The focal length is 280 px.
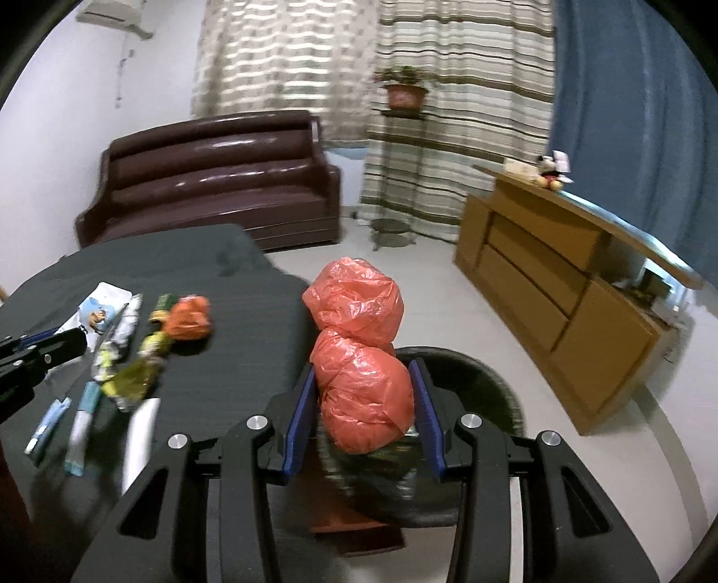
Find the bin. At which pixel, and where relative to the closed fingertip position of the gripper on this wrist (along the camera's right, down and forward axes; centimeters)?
[499,384], offset (16.8, 6.9, 17.5)

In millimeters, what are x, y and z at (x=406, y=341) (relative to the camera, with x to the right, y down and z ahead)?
(172, 168, 1105)

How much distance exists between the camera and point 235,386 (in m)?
0.187

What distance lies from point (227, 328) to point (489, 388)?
0.312m

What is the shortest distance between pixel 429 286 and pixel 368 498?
1345mm

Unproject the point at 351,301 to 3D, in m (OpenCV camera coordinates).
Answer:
(-0.005, 0.000, 0.117)

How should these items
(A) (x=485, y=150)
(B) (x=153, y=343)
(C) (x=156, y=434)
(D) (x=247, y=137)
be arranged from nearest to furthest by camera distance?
(C) (x=156, y=434) → (B) (x=153, y=343) → (A) (x=485, y=150) → (D) (x=247, y=137)

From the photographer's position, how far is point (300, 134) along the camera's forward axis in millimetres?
1828

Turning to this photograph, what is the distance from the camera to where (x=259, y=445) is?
6.8 cm

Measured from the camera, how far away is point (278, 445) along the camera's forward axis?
68mm

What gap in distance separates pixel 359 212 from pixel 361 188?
0.694 ft

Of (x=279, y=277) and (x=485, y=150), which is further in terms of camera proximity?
(x=485, y=150)

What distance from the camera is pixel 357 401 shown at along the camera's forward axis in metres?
0.096

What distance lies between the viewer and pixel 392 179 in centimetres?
190.2

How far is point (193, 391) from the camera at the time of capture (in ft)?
0.579

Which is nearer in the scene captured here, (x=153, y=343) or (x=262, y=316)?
(x=153, y=343)

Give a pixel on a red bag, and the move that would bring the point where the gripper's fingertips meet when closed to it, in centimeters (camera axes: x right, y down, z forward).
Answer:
(359, 381), offset (-0.3, -0.7, -3.2)

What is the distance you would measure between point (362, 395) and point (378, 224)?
6.048ft

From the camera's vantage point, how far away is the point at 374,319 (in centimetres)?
11.2
